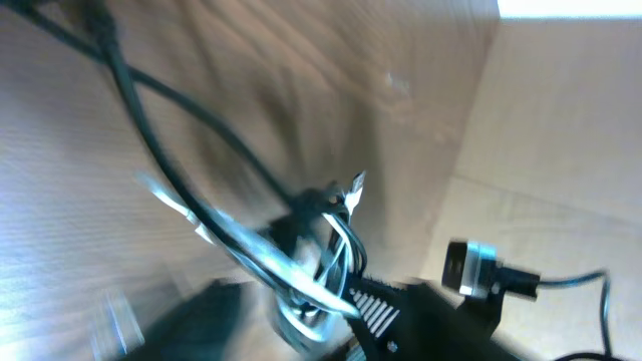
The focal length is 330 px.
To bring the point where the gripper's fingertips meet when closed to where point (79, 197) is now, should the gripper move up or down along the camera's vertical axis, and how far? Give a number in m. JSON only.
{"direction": "up", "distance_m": 0.025}

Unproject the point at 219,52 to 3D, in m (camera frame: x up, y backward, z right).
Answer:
(0.082, -0.207, -0.067)

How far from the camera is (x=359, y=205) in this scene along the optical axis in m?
0.448

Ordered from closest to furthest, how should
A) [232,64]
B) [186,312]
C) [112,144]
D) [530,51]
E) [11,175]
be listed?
1. [186,312]
2. [11,175]
3. [112,144]
4. [232,64]
5. [530,51]

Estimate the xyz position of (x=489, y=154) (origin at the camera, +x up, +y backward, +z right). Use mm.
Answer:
(68, -850, 433)

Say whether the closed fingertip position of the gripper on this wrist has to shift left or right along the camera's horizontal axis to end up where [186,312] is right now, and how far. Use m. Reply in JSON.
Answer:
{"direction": "left", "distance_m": 0.029}

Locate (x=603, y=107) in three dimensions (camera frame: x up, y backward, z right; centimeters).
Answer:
(16.4, -72.4, 62.7)

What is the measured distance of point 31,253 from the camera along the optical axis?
6.10 inches

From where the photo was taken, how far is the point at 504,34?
2.716 ft

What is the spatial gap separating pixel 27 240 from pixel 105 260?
0.040 metres

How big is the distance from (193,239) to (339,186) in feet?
0.638

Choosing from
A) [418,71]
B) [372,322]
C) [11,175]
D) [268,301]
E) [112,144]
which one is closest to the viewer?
[11,175]

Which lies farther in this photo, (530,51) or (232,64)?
(530,51)

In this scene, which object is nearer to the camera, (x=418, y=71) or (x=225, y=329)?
(x=225, y=329)

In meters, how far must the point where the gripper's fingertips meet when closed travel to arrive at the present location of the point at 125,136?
0.145

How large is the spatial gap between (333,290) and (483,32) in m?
0.736

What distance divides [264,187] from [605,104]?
832 mm

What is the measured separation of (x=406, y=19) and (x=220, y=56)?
29.1 cm

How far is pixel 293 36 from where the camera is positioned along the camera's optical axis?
0.256 m

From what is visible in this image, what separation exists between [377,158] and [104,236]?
1.132 feet

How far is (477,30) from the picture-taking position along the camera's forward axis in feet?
2.296

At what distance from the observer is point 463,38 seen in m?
0.633

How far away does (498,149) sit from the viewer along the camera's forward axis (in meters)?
0.839

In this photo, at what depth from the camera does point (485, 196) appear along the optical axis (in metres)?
0.853

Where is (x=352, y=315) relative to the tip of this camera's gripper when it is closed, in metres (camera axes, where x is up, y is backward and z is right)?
(-0.067, -0.148, 0.022)

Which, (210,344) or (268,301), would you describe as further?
(268,301)

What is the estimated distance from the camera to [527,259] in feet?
2.629
